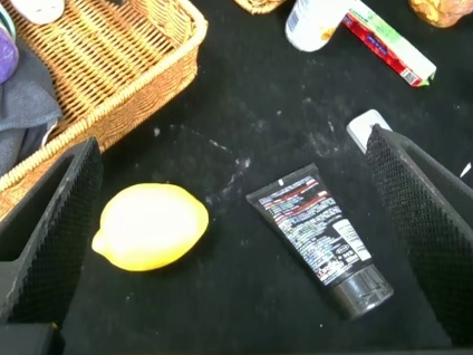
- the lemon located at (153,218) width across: 68 mm
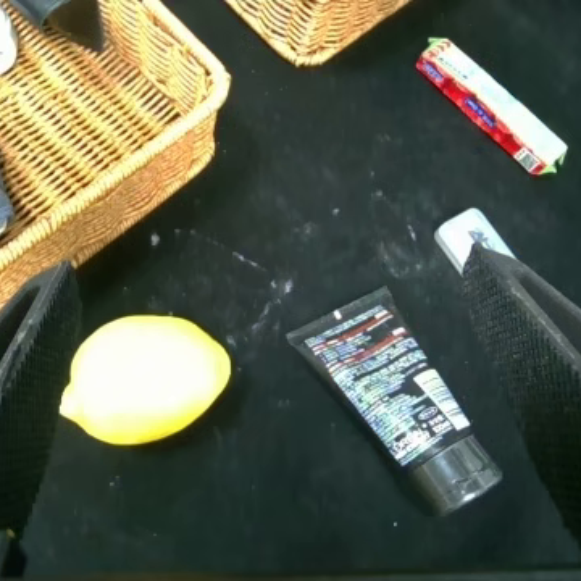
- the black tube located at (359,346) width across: 51 mm
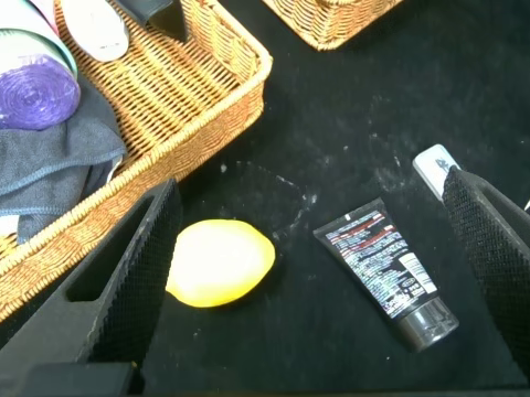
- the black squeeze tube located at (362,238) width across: 52 mm
